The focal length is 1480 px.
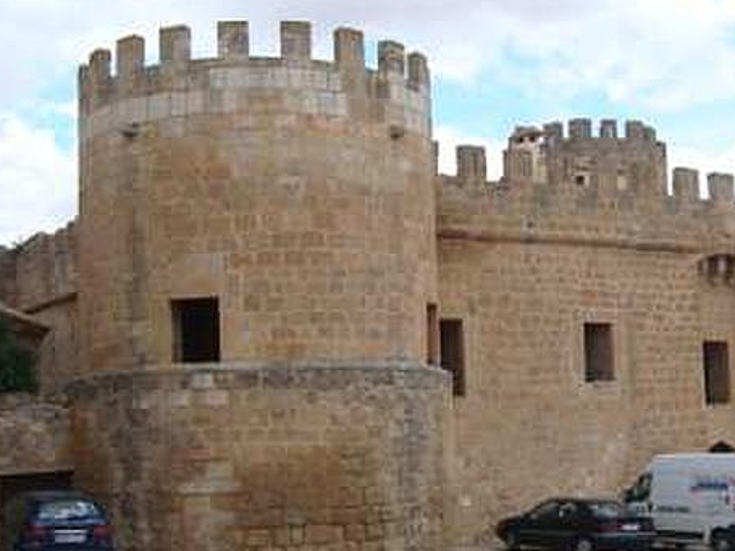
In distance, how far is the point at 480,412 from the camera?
27584 millimetres

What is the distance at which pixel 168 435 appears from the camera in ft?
74.9

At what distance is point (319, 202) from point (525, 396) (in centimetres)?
698

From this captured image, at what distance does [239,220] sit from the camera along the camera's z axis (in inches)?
913

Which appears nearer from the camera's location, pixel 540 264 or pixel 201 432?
pixel 201 432

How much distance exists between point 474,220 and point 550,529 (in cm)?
609

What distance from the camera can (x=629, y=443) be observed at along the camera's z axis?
29.0 m

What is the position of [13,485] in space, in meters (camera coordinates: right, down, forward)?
(-6.03, 3.59, 25.63)

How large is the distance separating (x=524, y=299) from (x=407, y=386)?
5.36m

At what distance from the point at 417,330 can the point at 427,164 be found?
2.94 meters

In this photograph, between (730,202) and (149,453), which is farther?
(730,202)

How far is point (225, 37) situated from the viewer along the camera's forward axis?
23.6m

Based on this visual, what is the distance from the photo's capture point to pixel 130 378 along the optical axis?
23463 millimetres

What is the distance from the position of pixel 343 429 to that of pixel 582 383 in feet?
24.1

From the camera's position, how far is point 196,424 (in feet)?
74.5

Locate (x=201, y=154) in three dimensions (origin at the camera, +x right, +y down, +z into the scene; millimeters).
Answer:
(-2602, -1898, 23474)

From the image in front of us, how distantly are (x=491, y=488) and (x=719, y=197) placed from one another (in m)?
8.37

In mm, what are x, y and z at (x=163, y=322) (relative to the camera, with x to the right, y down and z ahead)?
(-3190, 740, 23480)

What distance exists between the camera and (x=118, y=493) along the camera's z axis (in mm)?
23463

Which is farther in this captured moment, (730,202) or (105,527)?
(730,202)

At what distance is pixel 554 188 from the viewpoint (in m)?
28.9
